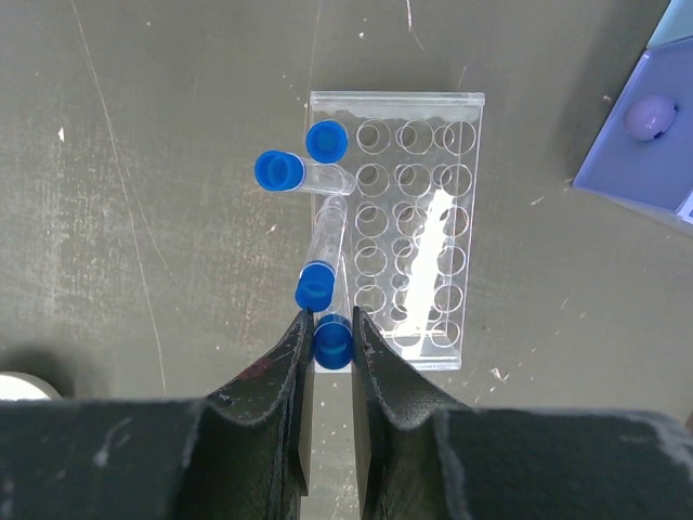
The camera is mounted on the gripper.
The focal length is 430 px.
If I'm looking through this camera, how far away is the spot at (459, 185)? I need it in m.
0.23 meters
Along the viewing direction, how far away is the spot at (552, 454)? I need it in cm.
3 centimeters
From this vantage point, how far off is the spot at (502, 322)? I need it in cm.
25 centimeters
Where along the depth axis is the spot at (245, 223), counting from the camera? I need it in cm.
23 centimeters
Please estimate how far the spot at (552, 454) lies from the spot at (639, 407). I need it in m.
0.31 meters
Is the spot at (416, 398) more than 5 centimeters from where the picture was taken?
Yes
